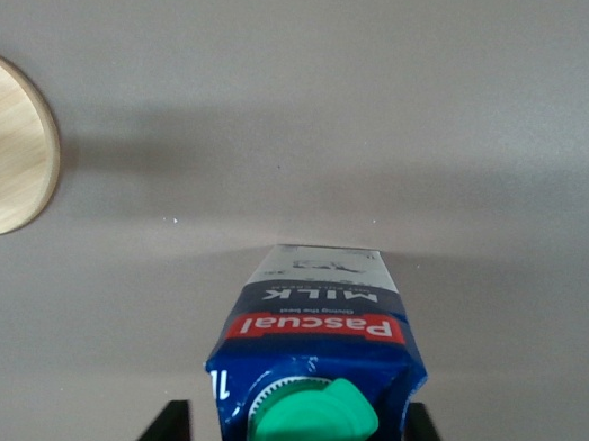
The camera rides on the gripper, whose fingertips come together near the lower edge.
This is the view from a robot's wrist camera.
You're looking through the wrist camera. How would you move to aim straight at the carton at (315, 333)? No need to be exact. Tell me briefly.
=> 1 cm right and 5 cm up.
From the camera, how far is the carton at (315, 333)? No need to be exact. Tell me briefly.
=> Maybe 13 cm.
